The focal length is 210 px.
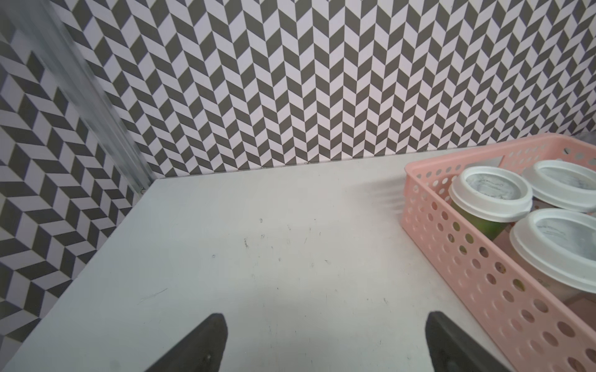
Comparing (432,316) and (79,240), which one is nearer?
(432,316)

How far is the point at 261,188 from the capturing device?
14.53 inches

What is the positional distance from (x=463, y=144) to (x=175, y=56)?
588 mm

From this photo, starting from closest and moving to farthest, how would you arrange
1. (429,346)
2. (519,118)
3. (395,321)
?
(429,346) < (395,321) < (519,118)

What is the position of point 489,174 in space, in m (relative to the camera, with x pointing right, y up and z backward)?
(0.199, 0.026, -0.238)

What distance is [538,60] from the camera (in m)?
0.394

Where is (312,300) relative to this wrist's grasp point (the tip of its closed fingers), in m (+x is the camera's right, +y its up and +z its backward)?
(-0.001, -0.050, -0.121)

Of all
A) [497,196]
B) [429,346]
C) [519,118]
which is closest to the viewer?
[429,346]

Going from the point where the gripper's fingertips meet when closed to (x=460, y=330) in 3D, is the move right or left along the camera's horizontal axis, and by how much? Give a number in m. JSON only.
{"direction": "right", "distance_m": 0.077}

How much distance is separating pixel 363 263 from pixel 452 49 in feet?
1.268

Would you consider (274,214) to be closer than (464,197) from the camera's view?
No

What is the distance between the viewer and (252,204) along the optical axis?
336 mm

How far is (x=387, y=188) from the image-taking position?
0.355 metres

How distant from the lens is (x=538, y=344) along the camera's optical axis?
136mm

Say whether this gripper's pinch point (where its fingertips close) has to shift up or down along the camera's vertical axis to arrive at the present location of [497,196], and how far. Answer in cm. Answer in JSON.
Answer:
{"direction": "up", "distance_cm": 5.3}

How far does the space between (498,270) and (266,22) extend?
1.314ft

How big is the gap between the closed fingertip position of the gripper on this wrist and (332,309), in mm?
127

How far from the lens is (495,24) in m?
0.352

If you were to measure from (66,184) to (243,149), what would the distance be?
0.260 meters

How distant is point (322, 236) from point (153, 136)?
0.368 meters

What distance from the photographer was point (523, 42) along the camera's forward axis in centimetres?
37.3

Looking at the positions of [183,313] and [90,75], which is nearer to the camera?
[183,313]

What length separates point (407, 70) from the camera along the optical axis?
0.379 m

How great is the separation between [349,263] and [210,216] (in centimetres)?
21.8

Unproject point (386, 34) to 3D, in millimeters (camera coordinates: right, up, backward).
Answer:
(119, 253, -344)

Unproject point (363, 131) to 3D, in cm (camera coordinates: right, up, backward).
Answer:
(10.4, 12.9, -43.6)

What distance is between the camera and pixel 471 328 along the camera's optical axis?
189 mm
